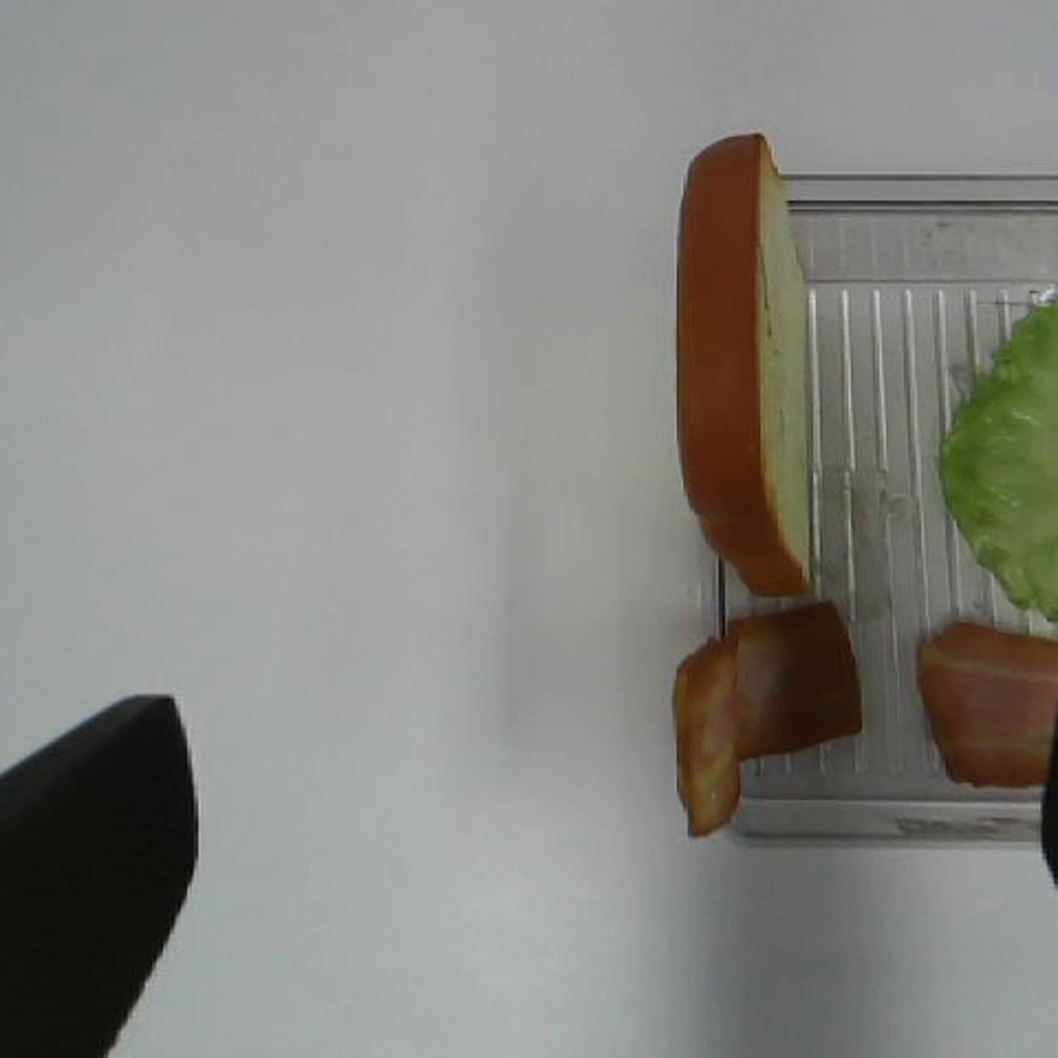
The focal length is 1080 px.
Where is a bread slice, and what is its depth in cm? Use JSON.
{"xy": [743, 320], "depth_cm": 23.7}
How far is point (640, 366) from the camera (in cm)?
37.1
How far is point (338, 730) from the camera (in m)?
0.346
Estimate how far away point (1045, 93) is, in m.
0.392
